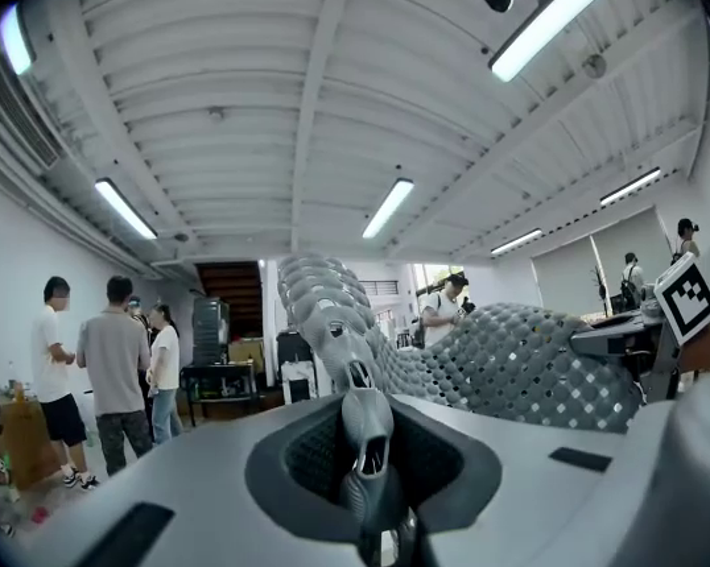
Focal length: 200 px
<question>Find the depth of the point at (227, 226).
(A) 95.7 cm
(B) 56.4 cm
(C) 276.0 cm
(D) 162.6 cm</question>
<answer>(C) 276.0 cm</answer>
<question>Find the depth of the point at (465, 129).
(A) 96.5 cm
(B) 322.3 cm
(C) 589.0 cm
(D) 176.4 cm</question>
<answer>(D) 176.4 cm</answer>
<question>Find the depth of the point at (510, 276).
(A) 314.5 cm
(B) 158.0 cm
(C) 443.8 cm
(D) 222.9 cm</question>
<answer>(C) 443.8 cm</answer>
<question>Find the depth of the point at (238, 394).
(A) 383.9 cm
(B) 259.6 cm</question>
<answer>(B) 259.6 cm</answer>
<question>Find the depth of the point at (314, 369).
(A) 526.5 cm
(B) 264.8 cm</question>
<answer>(B) 264.8 cm</answer>
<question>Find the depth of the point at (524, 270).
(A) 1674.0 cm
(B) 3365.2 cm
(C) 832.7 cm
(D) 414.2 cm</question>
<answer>(D) 414.2 cm</answer>
